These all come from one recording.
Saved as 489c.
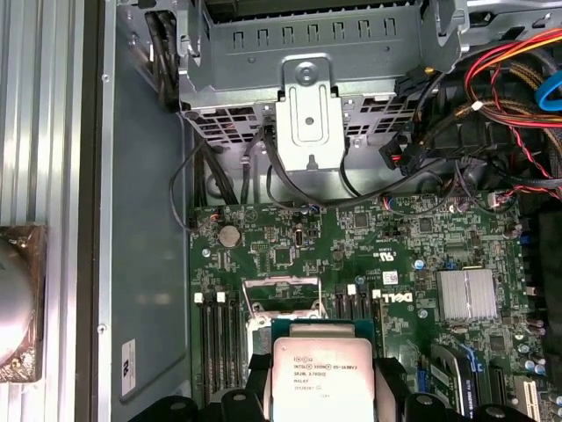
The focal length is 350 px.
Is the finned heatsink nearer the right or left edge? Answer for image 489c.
Right.
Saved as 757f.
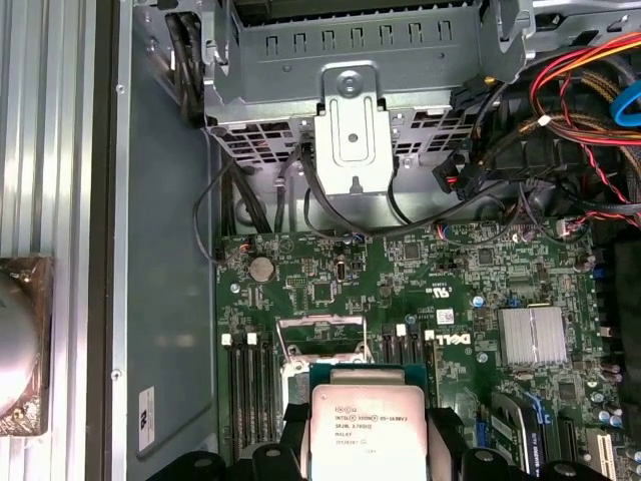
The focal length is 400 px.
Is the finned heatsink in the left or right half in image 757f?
Right.
